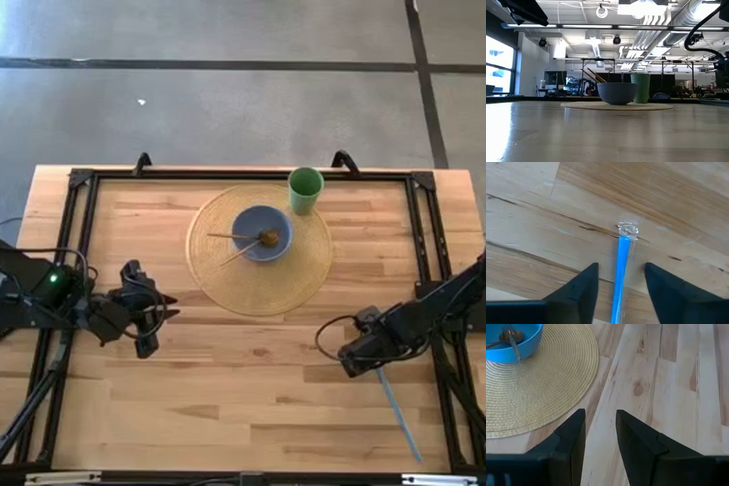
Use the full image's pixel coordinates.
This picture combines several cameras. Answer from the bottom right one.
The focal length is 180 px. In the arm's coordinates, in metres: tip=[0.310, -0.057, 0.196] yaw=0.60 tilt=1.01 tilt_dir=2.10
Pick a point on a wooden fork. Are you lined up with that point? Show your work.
Wooden fork: at (510, 338)
Going straight down, the gripper lands at: (579, 481)
Gap right in the image ≈ -0.132 m
Gap up in the image ≈ 0.205 m
Image right, in the arm's axes = (cos(yaw), sin(yaw)) = (cos(0.60), sin(0.60)) = (0.825, 0.565)
Image up, in the arm's axes = (-sin(yaw), cos(yaw)) = (-0.565, 0.825)
Move = gap right * image right + gap up * image up = -0.132 * (0.825, 0.565) + 0.205 * (-0.565, 0.825) = (-0.225, 0.095) m
Goal = tip + move = (0.310, -0.057) + (-0.225, 0.095) = (0.085, 0.038) m
Length of the move = sqrt((-0.225)^2 + 0.095^2) = 0.244 m
Lined up (within 0.02 m)? 0.244 >= 0.02, so no
